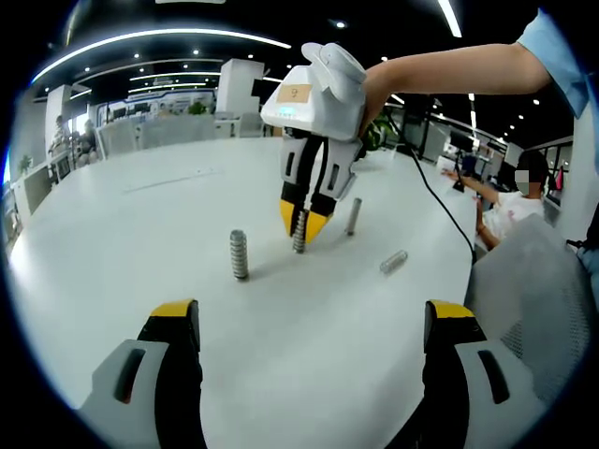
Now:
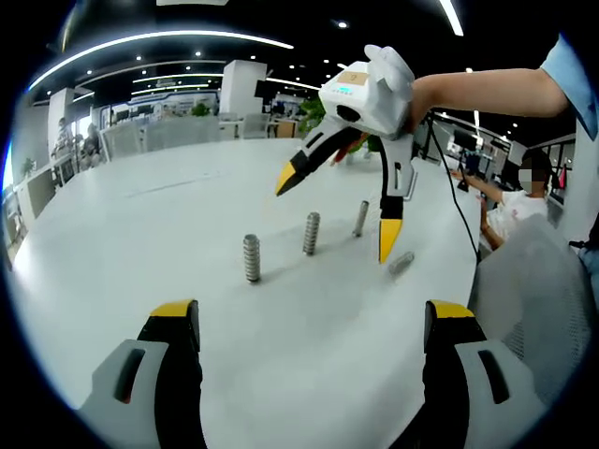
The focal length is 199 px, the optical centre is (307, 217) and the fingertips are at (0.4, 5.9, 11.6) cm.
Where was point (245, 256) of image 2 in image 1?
[232, 252]
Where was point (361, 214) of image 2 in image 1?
[354, 212]
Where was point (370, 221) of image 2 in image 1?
[363, 219]
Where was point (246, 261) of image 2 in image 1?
[233, 257]
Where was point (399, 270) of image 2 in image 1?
[392, 269]
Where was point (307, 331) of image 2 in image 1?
[297, 330]
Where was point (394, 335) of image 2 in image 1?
[388, 334]
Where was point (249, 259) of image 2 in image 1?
[236, 255]
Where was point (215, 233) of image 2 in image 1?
[206, 230]
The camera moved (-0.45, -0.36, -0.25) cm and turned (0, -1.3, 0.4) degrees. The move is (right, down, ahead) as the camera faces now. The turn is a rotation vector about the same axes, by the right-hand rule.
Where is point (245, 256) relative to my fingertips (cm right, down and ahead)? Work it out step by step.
In image 1: (232, 252)
Lens distortion: small
Without the rotation = (232, 252) rotated by (0, 1.3, -0.4) degrees = (237, 252)
Parallax in x = 237 - 245 = -8 px, too small to triangulate
Estimated depth ≈ 18.2 cm
Right of the camera ≈ -6.0 cm
Down from the camera ≈ 3.7 cm
From the fingertips = (right, down, depth) - fingertips = (-6.0, 3.7, 18.2) - (0.4, 5.9, 11.6) = (-6.4, -2.2, 6.6) cm
Is that point where the fingertips would close? no
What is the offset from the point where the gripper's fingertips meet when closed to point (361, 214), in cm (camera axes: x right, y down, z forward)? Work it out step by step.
In image 1: (354, 212)
Lens distortion: small
Without the rotation = (354, 212) rotated by (0, 1.3, -0.4) degrees = (359, 212)
Parallax in x = 359 - 361 = -2 px, too small to triangulate
Estimated depth ≈ 28.9 cm
Right of the camera ≈ 8.0 cm
Down from the camera ≈ -0.5 cm
From the fingertips = (right, down, depth) - fingertips = (8.0, -0.5, 28.9) - (0.4, 5.9, 11.6) = (7.6, -6.4, 17.3) cm
Is that point where the fingertips would close? no
